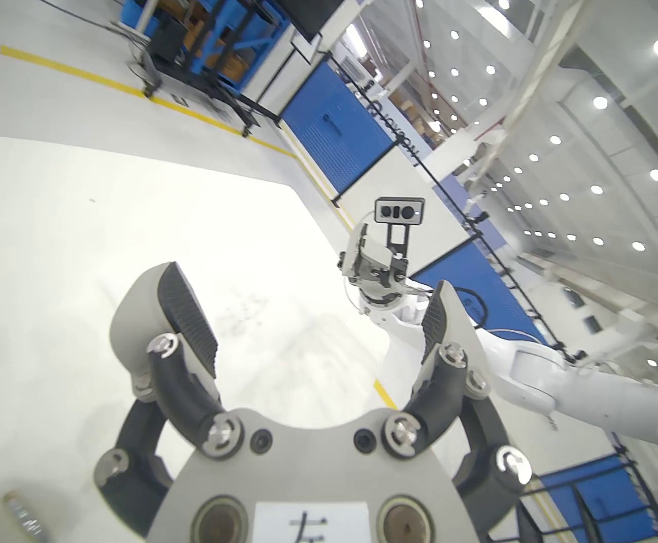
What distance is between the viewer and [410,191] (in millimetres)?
3003

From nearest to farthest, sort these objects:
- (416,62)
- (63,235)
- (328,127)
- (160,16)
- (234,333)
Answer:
(63,235) → (234,333) → (160,16) → (328,127) → (416,62)

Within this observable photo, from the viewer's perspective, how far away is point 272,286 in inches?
18.76

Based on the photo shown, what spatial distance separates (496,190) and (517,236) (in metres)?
1.36

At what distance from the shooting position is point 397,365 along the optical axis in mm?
2237

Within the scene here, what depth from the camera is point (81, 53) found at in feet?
4.73

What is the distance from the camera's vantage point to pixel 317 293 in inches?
23.33

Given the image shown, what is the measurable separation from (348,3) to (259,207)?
3.56 metres

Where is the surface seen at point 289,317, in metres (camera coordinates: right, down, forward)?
(-0.058, 0.084, 0.470)

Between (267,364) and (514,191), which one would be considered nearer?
(267,364)

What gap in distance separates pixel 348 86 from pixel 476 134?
349.1cm

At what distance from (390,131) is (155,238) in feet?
10.80

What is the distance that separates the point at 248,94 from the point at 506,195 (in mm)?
6226

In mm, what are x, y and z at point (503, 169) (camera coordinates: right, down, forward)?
(4365, -2462, 5661)

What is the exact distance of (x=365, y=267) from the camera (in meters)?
0.28

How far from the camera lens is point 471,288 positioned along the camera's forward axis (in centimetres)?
299.4

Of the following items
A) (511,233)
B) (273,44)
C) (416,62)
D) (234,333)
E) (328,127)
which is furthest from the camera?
(511,233)

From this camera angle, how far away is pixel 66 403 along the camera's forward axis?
0.19m

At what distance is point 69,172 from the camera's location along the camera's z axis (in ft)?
0.96

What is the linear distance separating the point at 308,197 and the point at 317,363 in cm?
265.1

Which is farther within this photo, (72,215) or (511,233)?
(511,233)

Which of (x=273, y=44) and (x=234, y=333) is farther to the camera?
(x=273, y=44)

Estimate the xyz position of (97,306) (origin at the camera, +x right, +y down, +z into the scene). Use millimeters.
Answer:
(-236, 36, 249)
